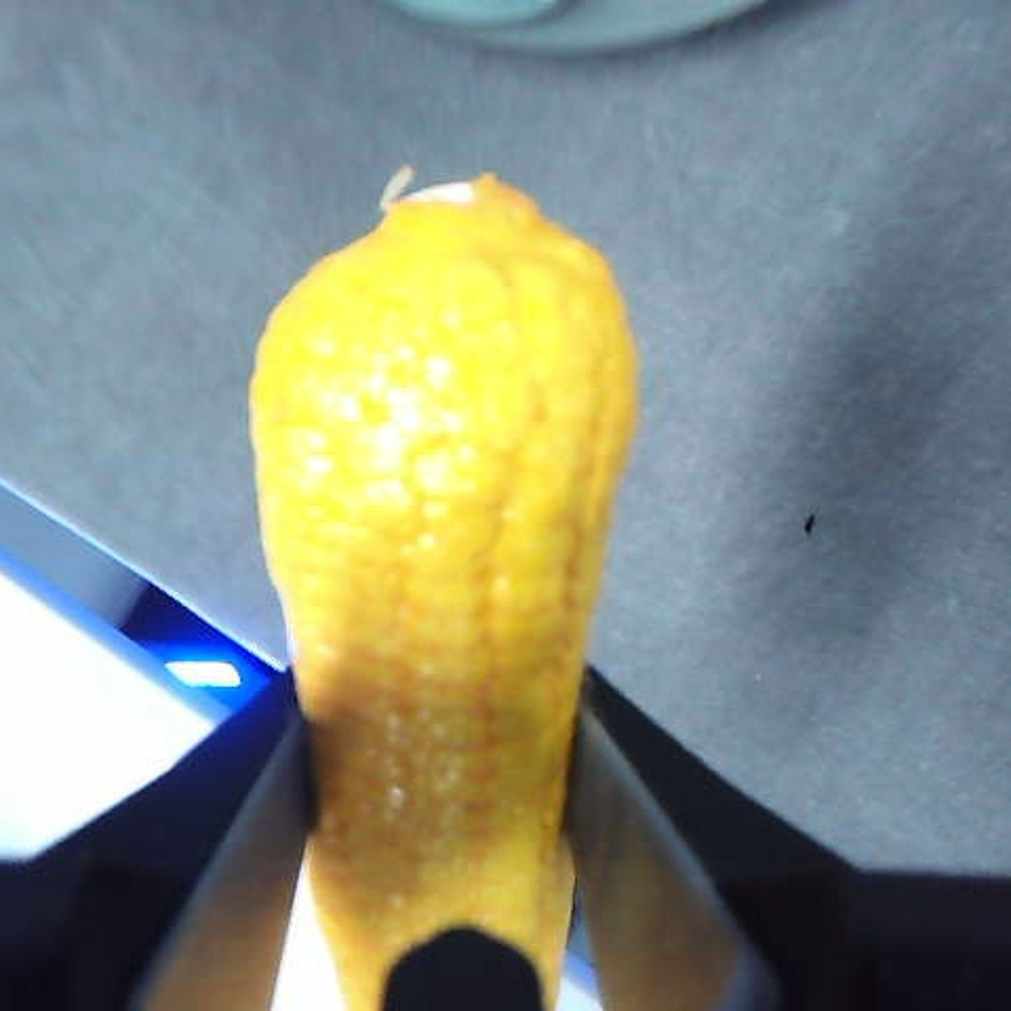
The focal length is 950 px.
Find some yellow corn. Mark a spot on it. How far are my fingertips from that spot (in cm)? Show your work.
Where the fingertips would meet: at (449, 685), depth ≈ 13.4 cm
Yellow corn: at (445, 378), depth ≈ 9.0 cm
Ahead = object depth − fingertip depth = 9.0 − 13.4 = -4.4 cm
Right of the fingertips ≈ 0.0 cm
Down from the fingertips ≈ -3.8 cm
Straight-line distance = √(ahead² + right² + down²) = √((-4.4)² + 0.0² + (-3.8)²) = 5.8 cm
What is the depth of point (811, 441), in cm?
30.1
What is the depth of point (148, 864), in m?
0.08
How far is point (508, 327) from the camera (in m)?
0.09
